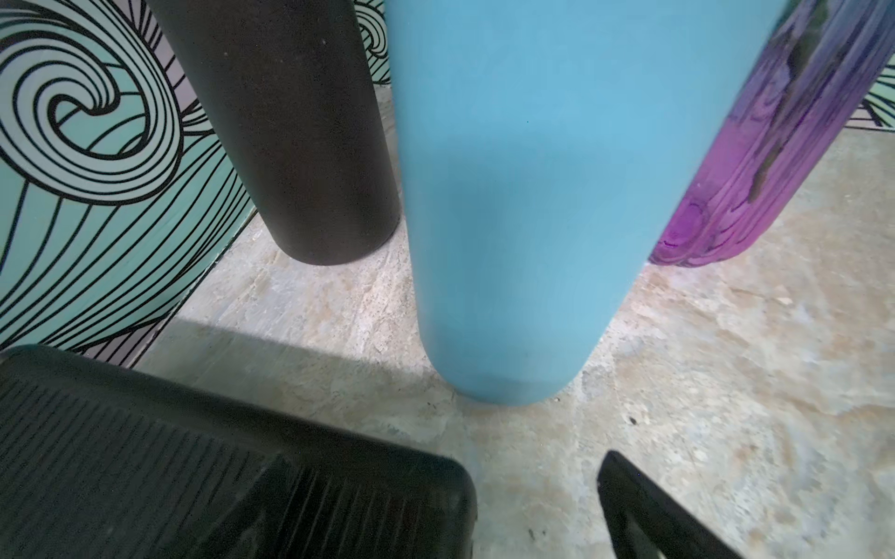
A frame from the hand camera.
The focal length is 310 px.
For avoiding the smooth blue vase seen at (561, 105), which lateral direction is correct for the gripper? left
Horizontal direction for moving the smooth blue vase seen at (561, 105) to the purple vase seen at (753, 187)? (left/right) right
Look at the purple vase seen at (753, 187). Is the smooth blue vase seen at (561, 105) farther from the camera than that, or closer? closer
